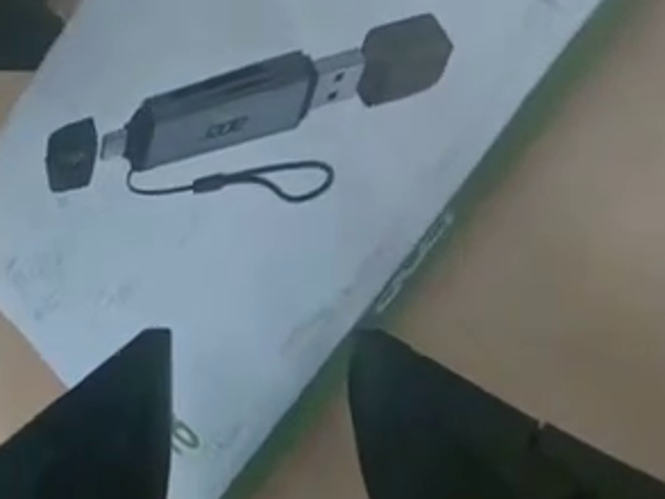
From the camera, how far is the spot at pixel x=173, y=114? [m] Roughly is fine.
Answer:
The spot at pixel x=173, y=114 sits about 0.14 m away.
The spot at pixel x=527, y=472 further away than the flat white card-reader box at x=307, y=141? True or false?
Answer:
False
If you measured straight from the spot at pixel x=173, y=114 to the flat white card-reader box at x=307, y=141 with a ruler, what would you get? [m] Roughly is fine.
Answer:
Approximately 0.03 m.
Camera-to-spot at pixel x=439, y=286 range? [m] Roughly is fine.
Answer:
Around 0.13 m.
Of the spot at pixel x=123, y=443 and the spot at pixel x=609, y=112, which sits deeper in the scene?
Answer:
The spot at pixel x=609, y=112, I'd say.
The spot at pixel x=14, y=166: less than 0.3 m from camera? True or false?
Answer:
True
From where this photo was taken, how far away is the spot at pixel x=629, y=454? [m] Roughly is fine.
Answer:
0.11 m.
